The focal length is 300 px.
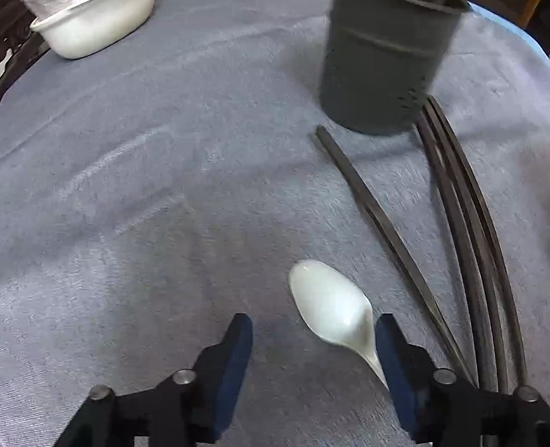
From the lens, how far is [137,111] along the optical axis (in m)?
0.211

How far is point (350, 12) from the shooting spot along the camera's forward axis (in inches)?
4.64

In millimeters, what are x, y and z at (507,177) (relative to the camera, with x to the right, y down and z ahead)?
(176, -40, 173)

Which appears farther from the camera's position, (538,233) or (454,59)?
(454,59)

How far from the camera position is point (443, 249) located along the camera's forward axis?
0.490 ft

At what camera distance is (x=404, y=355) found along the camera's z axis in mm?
78

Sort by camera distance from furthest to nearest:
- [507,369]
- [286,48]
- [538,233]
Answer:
[286,48] > [538,233] > [507,369]

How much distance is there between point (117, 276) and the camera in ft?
0.492

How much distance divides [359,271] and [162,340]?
0.356 feet

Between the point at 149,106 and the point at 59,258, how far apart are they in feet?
0.441

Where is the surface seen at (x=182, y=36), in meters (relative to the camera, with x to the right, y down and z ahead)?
(-0.108, -0.207, 0.269)

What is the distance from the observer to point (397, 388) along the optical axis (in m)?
0.073

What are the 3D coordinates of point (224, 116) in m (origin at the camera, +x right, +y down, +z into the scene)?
(-0.037, -0.077, 0.200)

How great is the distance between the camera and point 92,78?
0.248 meters

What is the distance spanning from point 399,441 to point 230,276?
0.398 feet

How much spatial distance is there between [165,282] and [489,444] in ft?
0.657

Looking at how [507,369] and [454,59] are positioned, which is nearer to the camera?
[507,369]

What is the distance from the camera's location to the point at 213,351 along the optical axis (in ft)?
0.295

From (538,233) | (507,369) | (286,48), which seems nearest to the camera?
(507,369)

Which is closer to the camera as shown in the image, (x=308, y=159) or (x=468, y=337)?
(x=468, y=337)

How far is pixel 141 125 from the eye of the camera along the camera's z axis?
20.2 cm

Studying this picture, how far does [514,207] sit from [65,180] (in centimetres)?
33.6

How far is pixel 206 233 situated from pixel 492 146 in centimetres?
22.6
